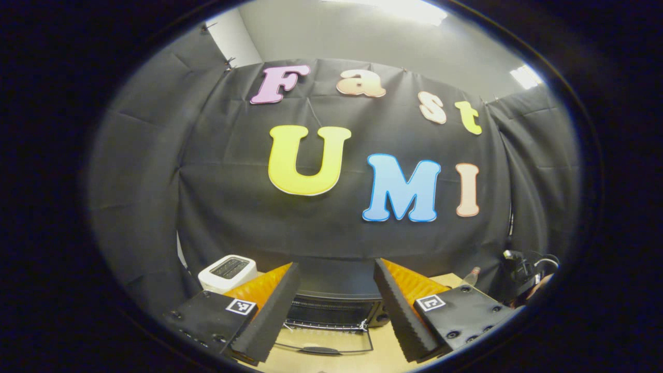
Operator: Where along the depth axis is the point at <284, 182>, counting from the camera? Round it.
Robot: 65cm
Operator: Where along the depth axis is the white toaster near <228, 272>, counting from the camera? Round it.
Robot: 39cm
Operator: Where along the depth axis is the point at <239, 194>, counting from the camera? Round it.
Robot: 64cm
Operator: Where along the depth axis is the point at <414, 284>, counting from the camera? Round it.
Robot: 9cm
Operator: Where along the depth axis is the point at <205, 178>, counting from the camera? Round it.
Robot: 61cm
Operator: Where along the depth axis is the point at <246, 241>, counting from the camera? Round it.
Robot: 64cm
